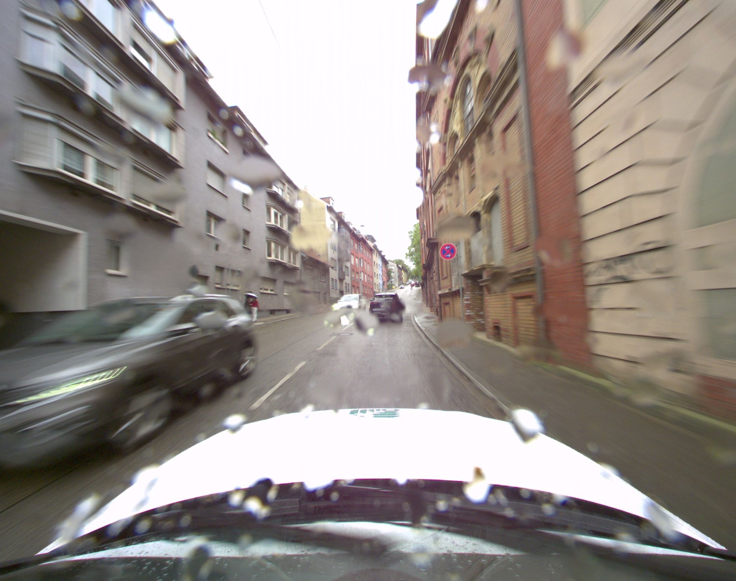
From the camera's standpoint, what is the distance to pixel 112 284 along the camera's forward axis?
10691mm

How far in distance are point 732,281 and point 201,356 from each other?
239 inches

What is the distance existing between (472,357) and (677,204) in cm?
414

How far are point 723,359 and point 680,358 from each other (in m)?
0.44

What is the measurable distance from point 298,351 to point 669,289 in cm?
743

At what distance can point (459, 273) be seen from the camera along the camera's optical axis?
10743mm

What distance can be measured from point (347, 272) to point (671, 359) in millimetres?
46811

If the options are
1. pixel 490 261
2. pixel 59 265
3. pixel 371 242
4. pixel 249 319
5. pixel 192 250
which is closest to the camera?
pixel 249 319

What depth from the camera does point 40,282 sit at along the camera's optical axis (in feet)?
31.7

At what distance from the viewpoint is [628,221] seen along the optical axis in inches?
161

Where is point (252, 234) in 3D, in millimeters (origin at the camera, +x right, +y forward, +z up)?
(-8028, 21378, 3847)

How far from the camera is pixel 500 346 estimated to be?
750cm

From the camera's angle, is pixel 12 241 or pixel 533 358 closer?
pixel 533 358

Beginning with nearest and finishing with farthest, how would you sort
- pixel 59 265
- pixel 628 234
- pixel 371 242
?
pixel 628 234 < pixel 59 265 < pixel 371 242

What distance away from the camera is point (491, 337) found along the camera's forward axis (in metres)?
8.69

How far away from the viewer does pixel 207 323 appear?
14.2 feet

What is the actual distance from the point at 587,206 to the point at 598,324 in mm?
1833

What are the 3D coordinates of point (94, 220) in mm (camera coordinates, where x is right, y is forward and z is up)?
(-8959, 10097, 2262)

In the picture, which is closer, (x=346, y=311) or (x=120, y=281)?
(x=120, y=281)

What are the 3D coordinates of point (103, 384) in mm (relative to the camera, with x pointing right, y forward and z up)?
(-2634, 3066, -922)

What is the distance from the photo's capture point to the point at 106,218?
10556 millimetres

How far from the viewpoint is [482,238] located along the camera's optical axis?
29.9 feet

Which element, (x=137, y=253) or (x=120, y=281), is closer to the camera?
(x=120, y=281)
